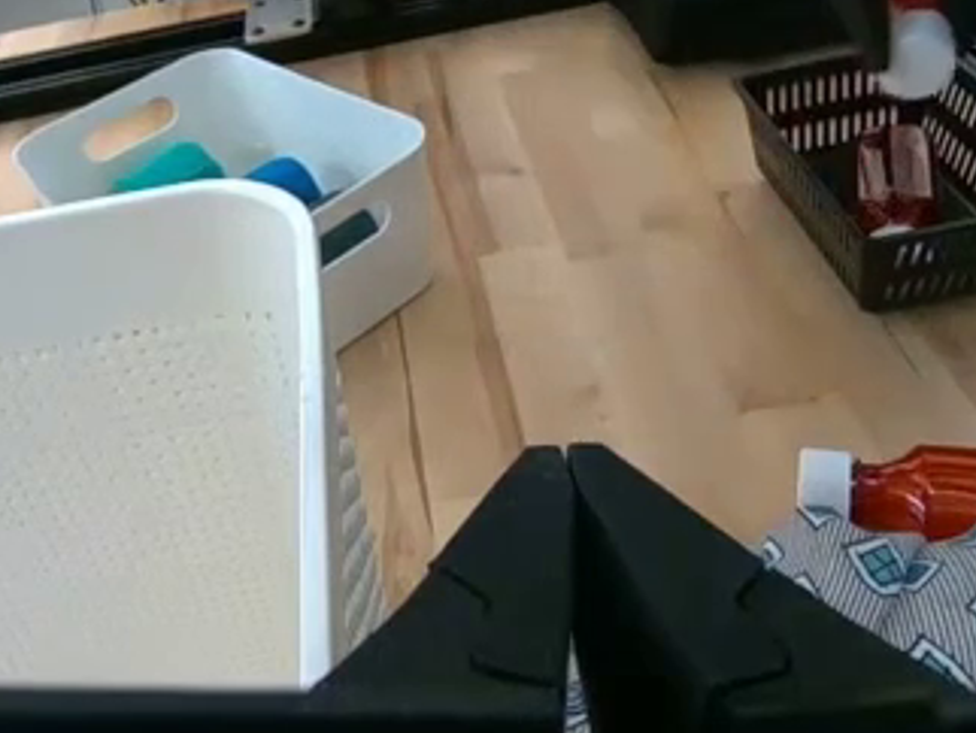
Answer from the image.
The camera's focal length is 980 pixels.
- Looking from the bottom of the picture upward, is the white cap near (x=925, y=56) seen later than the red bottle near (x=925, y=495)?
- yes
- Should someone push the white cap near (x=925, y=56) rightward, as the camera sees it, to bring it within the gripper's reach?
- no
